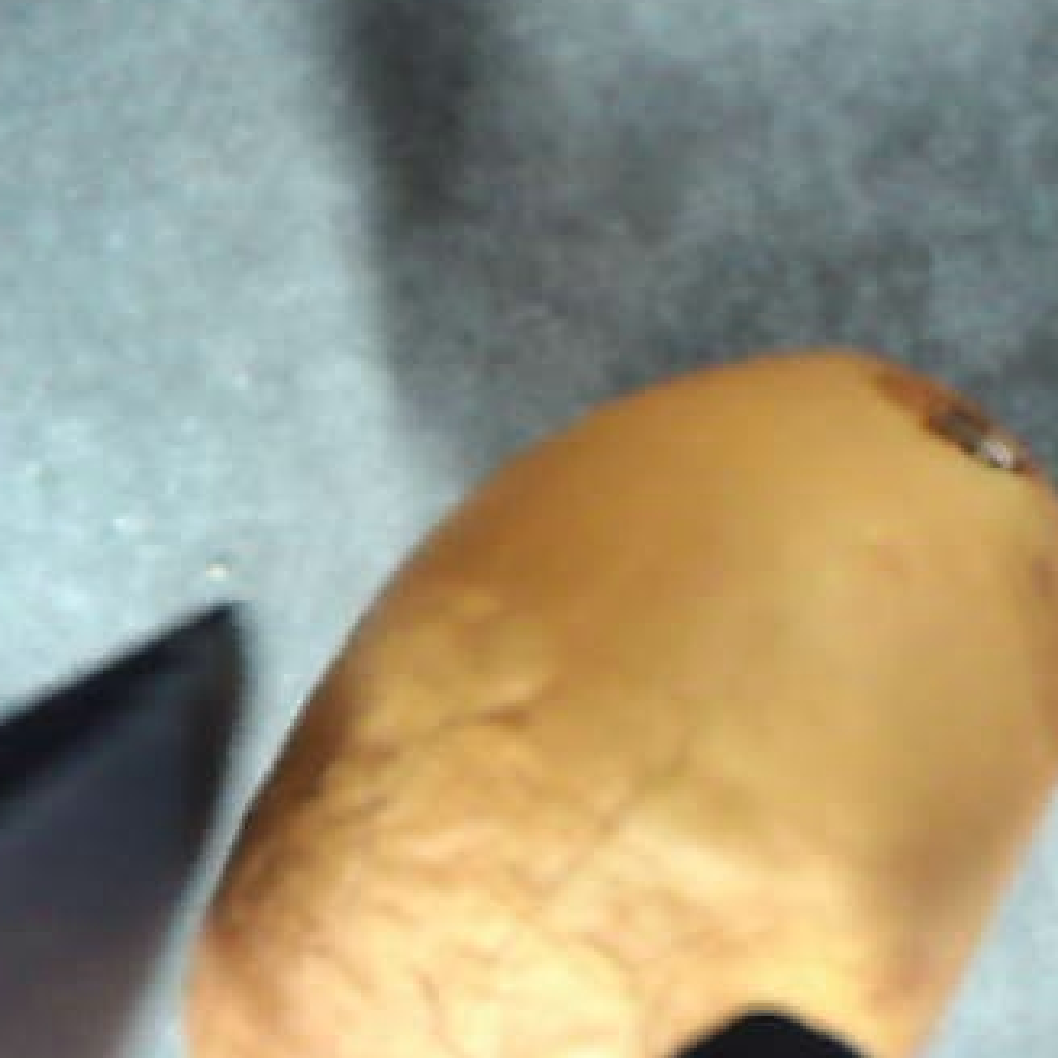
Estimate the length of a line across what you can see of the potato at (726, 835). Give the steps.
Actual size: about 5.5 cm
Opposite edges: (347, 646), (970, 957)
Size in the image = sqrt((970 - 347)^2 + (957 - 646)^2) = 696 px
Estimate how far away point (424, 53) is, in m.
0.141
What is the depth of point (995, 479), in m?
0.119
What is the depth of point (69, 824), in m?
0.097
